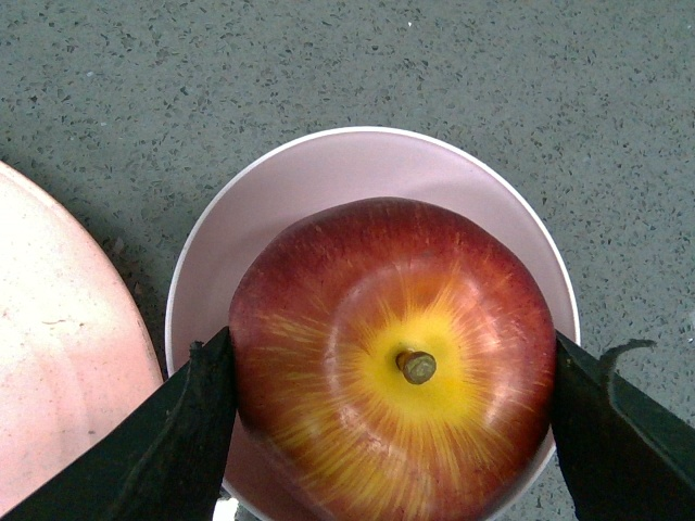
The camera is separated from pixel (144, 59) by 17.2 cm.
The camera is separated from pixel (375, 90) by 18.8 cm.
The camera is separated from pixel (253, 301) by 8.7 cm.
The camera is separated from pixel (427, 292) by 8.4 cm.
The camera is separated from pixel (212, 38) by 18.0 cm.
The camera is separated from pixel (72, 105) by 16.1 cm.
